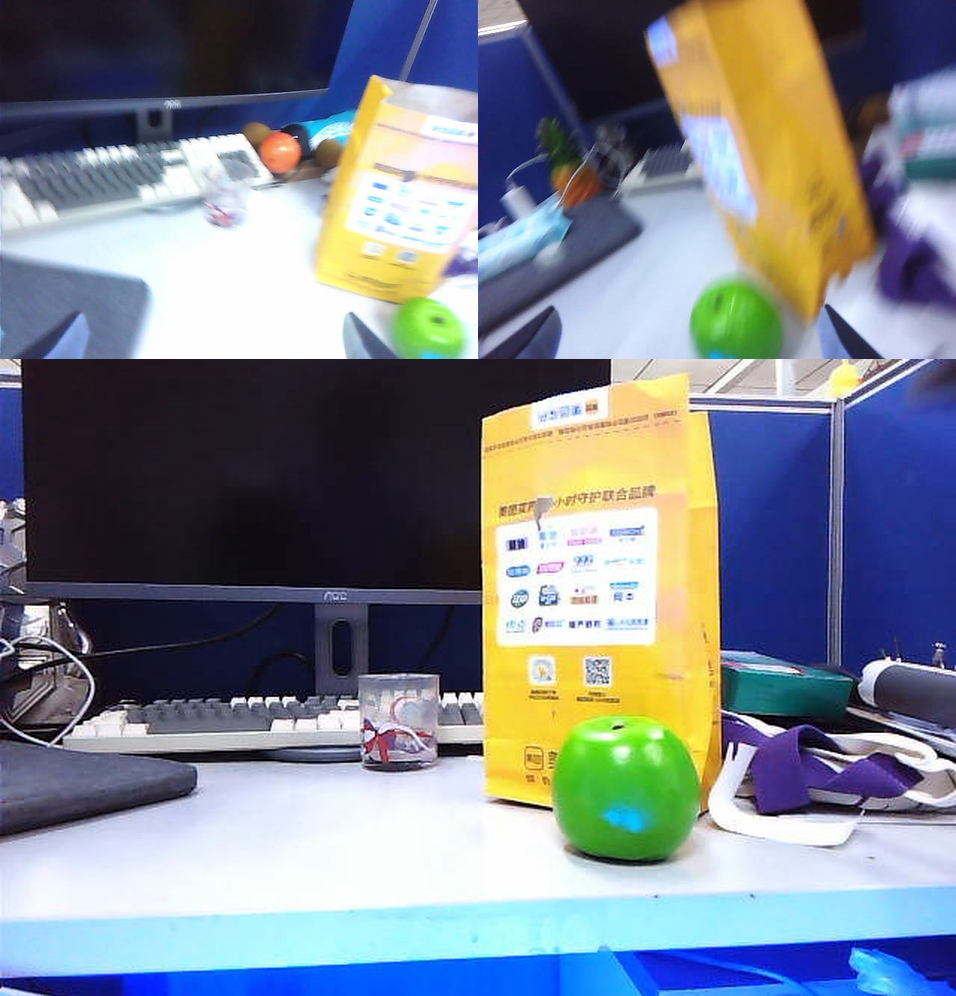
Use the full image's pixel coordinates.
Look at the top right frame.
The side of the gripper that the bag near x=777, y=150 is on is the right.
Taken left-right from the claw, the apple near x=736, y=321 is located 1.9cm to the right.
The bag near x=777, y=150 lies ahead of the gripper tips, along the gripper axis, by 18.4cm.
